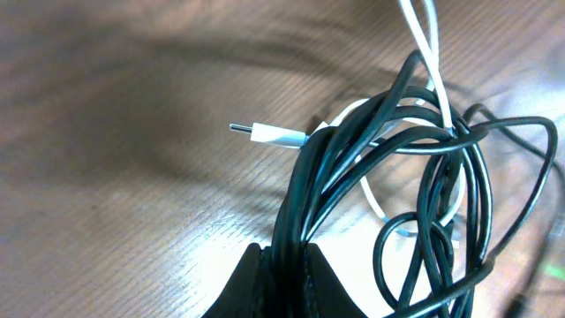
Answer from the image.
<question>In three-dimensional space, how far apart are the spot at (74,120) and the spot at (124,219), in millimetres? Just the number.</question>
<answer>62</answer>
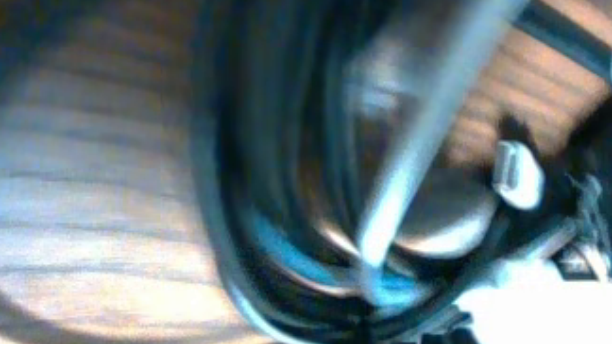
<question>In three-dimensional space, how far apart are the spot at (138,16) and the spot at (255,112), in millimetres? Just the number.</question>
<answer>20</answer>
